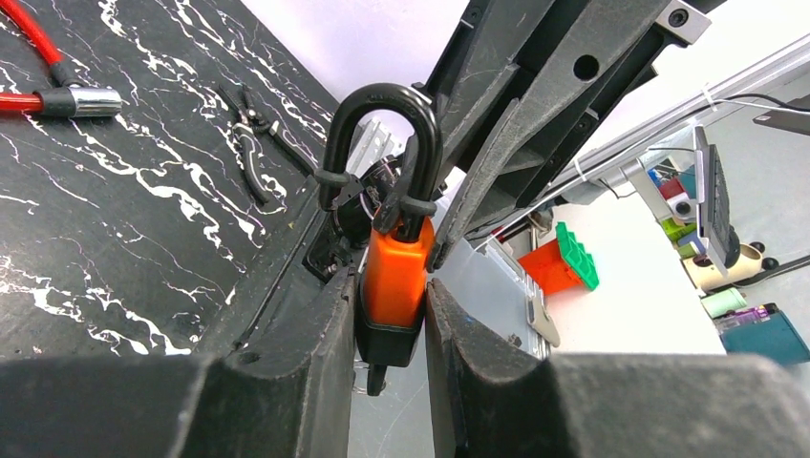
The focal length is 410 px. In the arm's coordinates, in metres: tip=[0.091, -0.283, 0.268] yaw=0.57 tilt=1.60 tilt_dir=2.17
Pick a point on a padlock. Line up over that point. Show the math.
Padlock: at (389, 307)
Where the gripper would land: (120, 429)
Gap right in the image ≈ -0.007 m (as if seen from straight overhead; perspective puts the point's pixel right of the landing spot)
Gap up in the image ≈ -0.016 m (as if seen from straight overhead; perspective puts the point's pixel above the landing spot)
Image right, in the arm's axes = (cos(yaw), sin(yaw)) = (cos(0.57), sin(0.57)) = (0.842, 0.540)
Image up, in the arm's axes = (-sin(yaw), cos(yaw)) = (-0.540, 0.842)
Move = gap right * image right + gap up * image up = -0.007 * (0.842, 0.540) + (-0.016) * (-0.540, 0.842) = (0.003, -0.017) m
Goal = tip + move = (0.091, -0.283) + (0.003, -0.017) = (0.094, -0.300) m
Length of the move = sqrt(0.003^2 + (-0.017)^2) = 0.017 m
Lined up before moving (within 0.02 m)? 0.017 < 0.02, so yes
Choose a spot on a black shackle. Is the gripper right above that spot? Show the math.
Black shackle: at (383, 95)
Where the gripper would land: (120, 429)
Gap right in the image ≈ -0.050 m (as if seen from straight overhead; perspective puts the point's pixel right of the landing spot)
Gap up in the image ≈ 0.012 m
Image right, in the arm's axes = (cos(yaw), sin(yaw)) = (cos(0.57), sin(0.57)) = (0.842, 0.540)
Image up, in the arm's axes = (-sin(yaw), cos(yaw)) = (-0.540, 0.842)
Move = gap right * image right + gap up * image up = -0.050 * (0.842, 0.540) + 0.012 * (-0.540, 0.842) = (-0.049, -0.017) m
Goal = tip + move = (0.091, -0.283) + (-0.049, -0.017) = (0.042, -0.300) m
Length of the move = sqrt((-0.049)^2 + (-0.017)^2) = 0.052 m
Lined up (within 0.02 m)? 0.052 >= 0.02, so no
